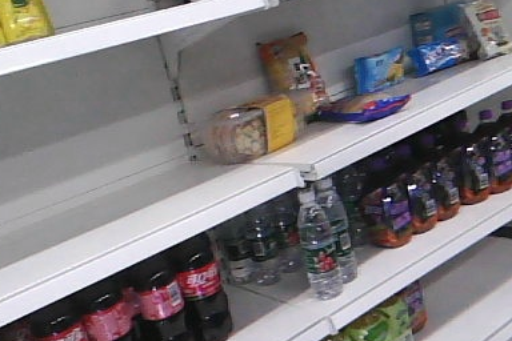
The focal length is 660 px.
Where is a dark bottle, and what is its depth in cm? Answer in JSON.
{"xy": [200, 281], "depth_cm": 117.0}
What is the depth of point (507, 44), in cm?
167.2
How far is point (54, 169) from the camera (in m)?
1.209
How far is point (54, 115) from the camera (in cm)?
119.6
